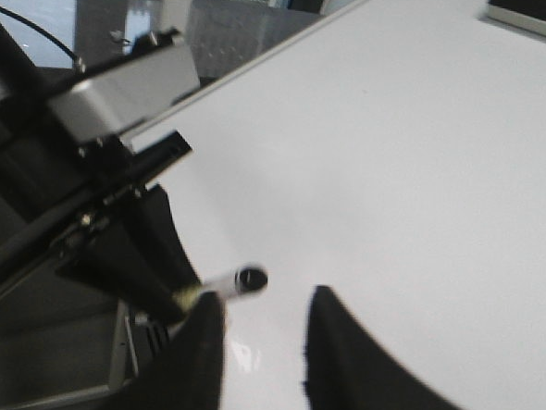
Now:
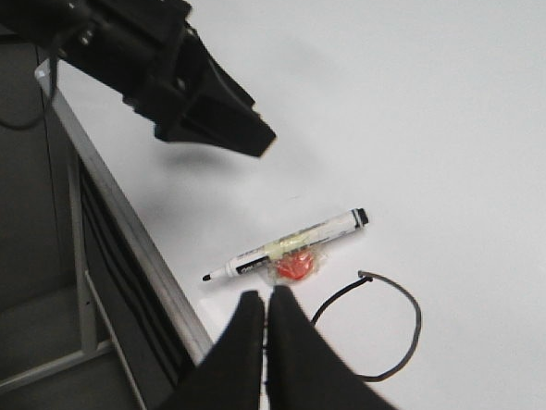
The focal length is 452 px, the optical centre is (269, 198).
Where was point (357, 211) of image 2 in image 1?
hidden
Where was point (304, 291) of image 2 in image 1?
out of view
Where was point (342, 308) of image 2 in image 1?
out of view
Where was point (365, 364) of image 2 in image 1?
out of view
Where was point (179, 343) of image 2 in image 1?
out of view
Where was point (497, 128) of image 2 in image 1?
out of view
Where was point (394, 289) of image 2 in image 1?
out of view
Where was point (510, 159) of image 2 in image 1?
out of view
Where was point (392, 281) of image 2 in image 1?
out of view
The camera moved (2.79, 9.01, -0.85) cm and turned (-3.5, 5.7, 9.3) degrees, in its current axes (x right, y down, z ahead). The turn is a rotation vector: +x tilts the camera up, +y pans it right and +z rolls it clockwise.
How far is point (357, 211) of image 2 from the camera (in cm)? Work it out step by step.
In image 1: hidden, so can't triangulate
Depth by eye ≈ 34.0 cm
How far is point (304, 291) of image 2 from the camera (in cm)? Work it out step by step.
In image 1: out of view, so can't triangulate
Depth by eye ≈ 34.8 cm
